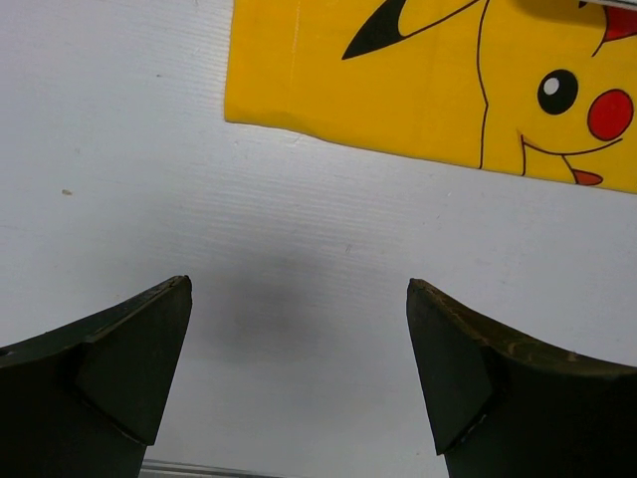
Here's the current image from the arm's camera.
estimated depth of point column 302, row 168: 27.1 cm
point column 373, row 182 z-depth: 27.6 cm
direct distance point column 516, row 220–point column 373, row 182: 11.2 cm
point column 528, row 152 depth (from camera): 27.5 cm
